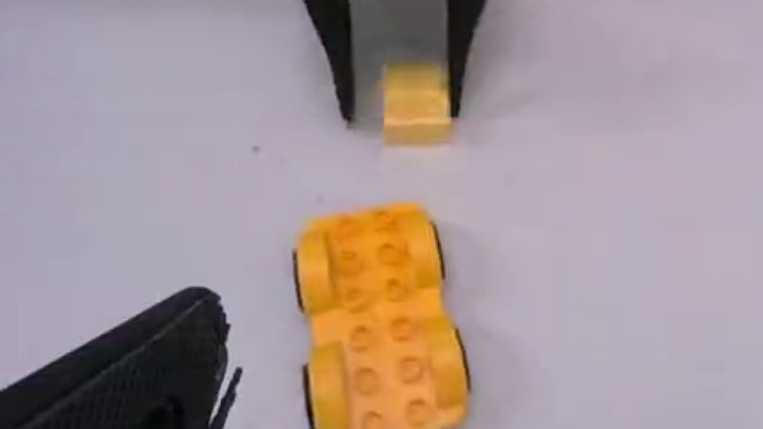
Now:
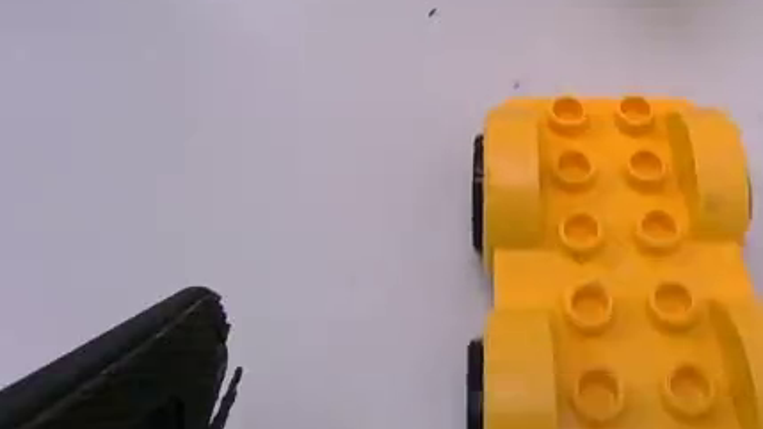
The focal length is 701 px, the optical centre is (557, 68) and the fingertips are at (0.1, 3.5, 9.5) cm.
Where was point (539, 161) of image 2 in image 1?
[328, 260]
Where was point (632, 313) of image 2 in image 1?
[381, 335]
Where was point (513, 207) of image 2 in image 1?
[316, 290]
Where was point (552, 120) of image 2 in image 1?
[335, 233]
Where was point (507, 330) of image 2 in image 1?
[320, 356]
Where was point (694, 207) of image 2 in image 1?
[410, 273]
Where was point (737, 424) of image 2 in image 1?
[430, 378]
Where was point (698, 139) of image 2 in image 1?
[410, 238]
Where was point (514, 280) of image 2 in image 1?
[322, 329]
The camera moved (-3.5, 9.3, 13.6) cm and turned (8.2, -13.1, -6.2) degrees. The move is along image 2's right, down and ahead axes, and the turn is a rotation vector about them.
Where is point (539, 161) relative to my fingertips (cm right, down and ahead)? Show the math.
Same point in image 1: (328, 260)
Lens distortion: small
Corrected for the turn = (328, 260) rotated by (-8.2, 13.1, 6.2) degrees = (465, 342)
Parallax in y = 342 - 161 = 181 px
Pixels from centre = 342 - 68 = 274 px
Depth = (focal length * move down - pixels from centre * move ahead) / parallax = (701 * 9.3 - 274 * 13.6) / 181 = (6519.3 - 3726.4) / 181 = 2792.9 / 181 = 15.4 cm
Right of the camera = (x - centre x) * depth / focal length = (539 - 557) * 15.4 / 701 = -0.4 cm
Down from the camera = (y - centre y) * depth / focal length = (161 - 68) * 15.4 / 701 = 2.0 cm
From the fingertips = (right, down, depth) - fingertips = (-0.4, 2.0, 15.4) - (0.1, 3.5, 9.5) = (-0.5, -1.5, 5.9) cm
Between the fingers? no
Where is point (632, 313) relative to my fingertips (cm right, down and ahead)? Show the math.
Same point in image 1: (381, 335)
Lens distortion: small
Corrected for the turn = (381, 335) rotated by (-8.2, 13.1, 6.2) degrees = (505, 432)
Parallax in x = 505 - 632 = -127 px
Pixels from centre = 505 - 557 = -52 px
Depth = (focal length * move right - pixels from centre * move ahead) / parallax = (701 * (-3.5) - (-52) * 13.6) / (-127) = (-2453.5 - (-707.2)) / (-127) = -1746.3 / (-127) = 13.8 cm
Right of the camera = (x - centre x) * depth / focal length = (632 - 557) * 13.8 / 701 = 1.5 cm
Down from the camera = (y - centre y) * depth / focal length = (313 - 68) * 13.8 / 701 = 4.8 cm
From the fingertips = (right, down, depth) - fingertips = (1.5, 4.8, 13.8) - (0.1, 3.5, 9.5) = (1.4, 1.3, 4.3) cm
Between the fingers? no
